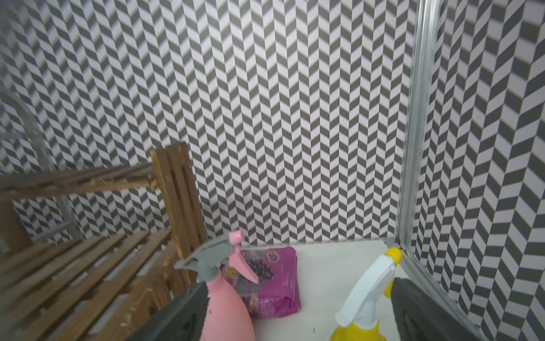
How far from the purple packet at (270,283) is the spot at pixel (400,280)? Looks like 309 millimetres.
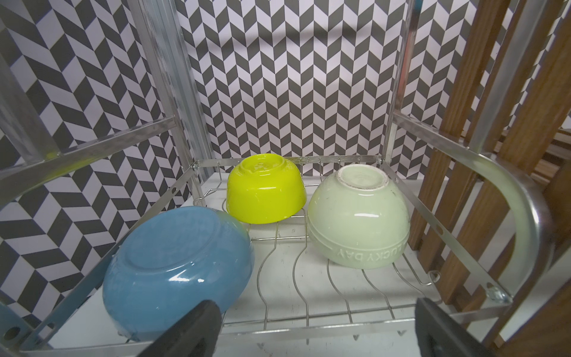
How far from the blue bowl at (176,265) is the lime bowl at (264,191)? Looks like 124 millimetres.
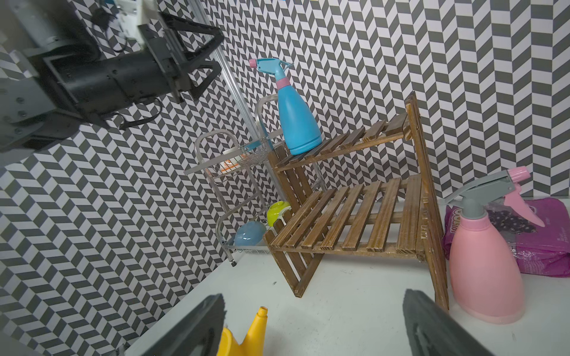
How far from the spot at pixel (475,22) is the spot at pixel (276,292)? Looks like 667 millimetres.
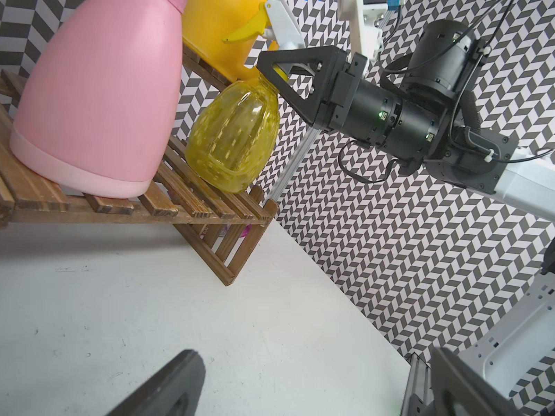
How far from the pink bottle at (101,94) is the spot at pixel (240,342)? Looks like 307 millimetres.
